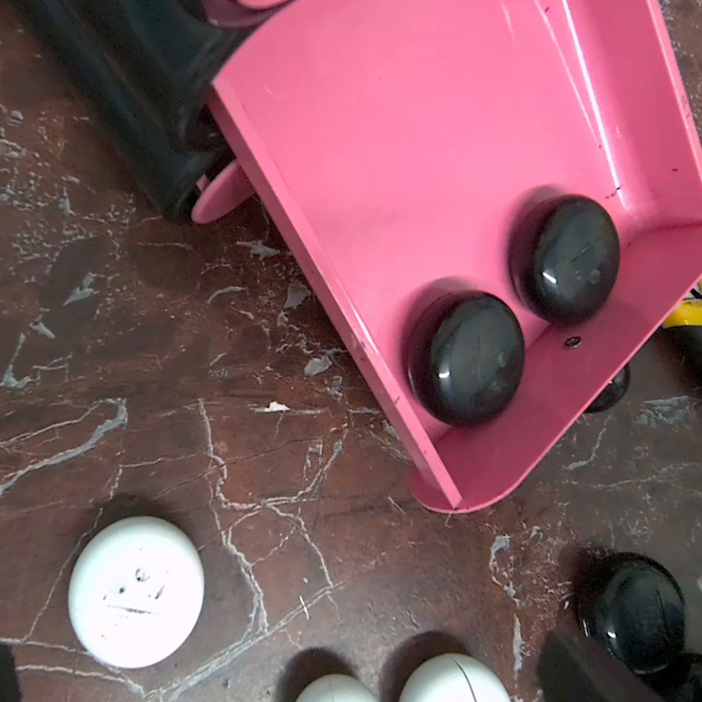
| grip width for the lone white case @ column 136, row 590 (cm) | 5 |
